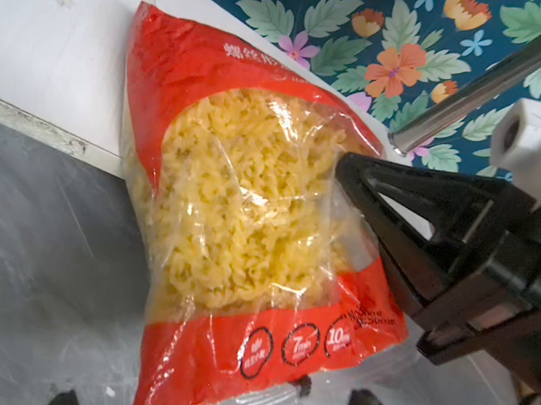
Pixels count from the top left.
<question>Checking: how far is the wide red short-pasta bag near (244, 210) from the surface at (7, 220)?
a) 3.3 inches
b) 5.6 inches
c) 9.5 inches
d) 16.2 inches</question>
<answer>b</answer>
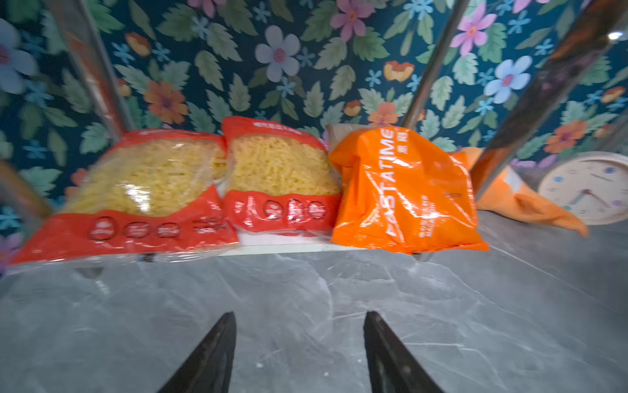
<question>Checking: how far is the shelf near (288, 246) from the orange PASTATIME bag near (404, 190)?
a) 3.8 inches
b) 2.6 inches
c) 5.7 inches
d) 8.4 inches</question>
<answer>c</answer>
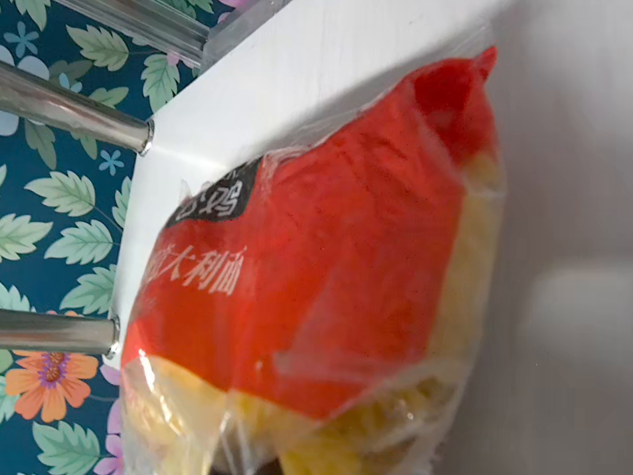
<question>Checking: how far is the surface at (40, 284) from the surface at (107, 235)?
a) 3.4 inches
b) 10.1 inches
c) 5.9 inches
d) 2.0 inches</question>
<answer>a</answer>
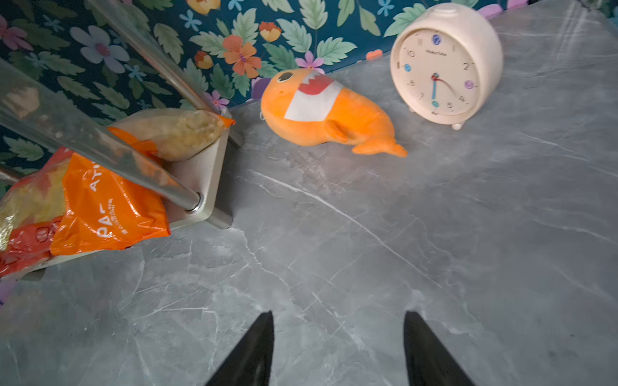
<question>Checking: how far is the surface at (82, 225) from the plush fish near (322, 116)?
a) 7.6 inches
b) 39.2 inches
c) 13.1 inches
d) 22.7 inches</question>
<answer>c</answer>
